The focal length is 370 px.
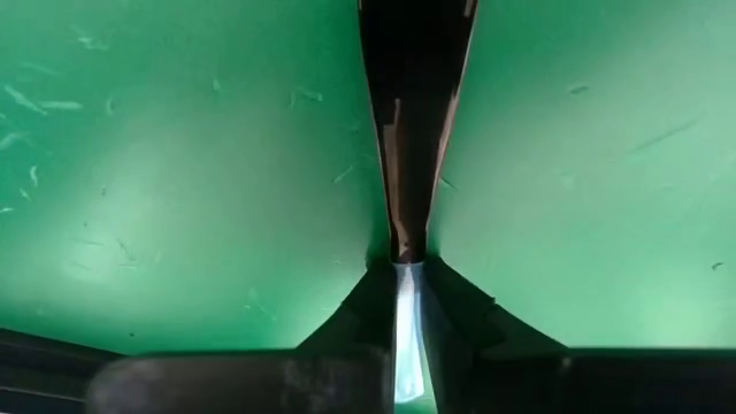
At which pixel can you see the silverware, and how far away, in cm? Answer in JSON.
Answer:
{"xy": [411, 137], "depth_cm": 7.3}

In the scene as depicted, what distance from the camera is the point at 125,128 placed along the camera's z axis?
73 millimetres

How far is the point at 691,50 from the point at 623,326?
10.7 cm

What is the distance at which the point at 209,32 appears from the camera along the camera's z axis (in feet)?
0.203

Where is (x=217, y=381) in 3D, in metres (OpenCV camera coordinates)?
(-0.015, 0.016, 0.035)

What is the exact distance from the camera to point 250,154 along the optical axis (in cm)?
7.7

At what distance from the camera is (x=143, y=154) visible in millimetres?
77

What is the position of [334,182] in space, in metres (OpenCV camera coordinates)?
(-0.008, -0.006, 0.081)

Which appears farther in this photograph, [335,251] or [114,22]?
[335,251]

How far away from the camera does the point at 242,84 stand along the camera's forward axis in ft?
0.217

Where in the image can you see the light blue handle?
[405, 311]

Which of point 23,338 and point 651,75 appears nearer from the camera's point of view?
point 651,75

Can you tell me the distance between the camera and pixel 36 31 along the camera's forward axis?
61mm

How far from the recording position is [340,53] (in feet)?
0.205

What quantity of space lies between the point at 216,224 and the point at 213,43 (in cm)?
4.4

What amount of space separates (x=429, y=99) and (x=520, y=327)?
1.73 inches

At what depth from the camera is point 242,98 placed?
0.068 meters

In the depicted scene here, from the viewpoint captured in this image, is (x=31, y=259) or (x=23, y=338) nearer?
(x=31, y=259)

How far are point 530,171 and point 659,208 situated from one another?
42mm
